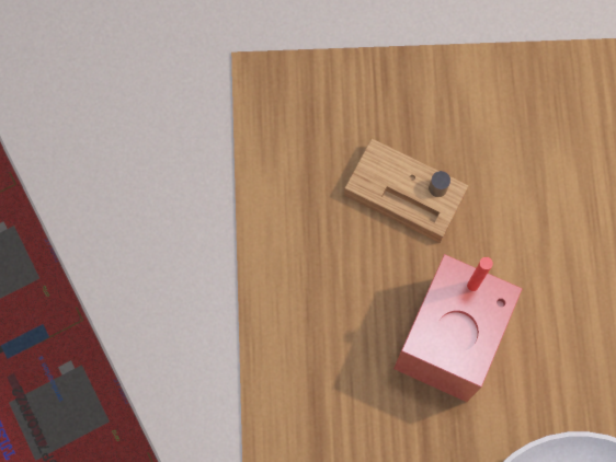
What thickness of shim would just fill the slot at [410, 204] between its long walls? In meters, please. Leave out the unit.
0.009
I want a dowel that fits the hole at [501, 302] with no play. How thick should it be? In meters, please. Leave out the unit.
0.006
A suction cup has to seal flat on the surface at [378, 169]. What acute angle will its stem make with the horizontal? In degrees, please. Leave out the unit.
90
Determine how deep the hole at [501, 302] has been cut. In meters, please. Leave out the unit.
0.008
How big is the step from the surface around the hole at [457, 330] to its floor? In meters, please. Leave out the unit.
0.007
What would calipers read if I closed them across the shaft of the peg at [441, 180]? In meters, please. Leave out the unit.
0.014
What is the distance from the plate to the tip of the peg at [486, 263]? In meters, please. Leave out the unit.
0.061
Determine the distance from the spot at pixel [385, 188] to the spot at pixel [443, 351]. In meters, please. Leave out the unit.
0.149
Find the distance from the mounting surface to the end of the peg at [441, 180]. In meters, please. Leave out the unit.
0.020
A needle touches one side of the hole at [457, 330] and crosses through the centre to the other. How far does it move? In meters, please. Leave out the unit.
0.029
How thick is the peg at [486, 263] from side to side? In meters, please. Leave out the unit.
0.008
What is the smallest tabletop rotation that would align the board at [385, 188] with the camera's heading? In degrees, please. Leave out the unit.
64
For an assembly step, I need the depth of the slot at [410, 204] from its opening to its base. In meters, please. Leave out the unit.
0.011
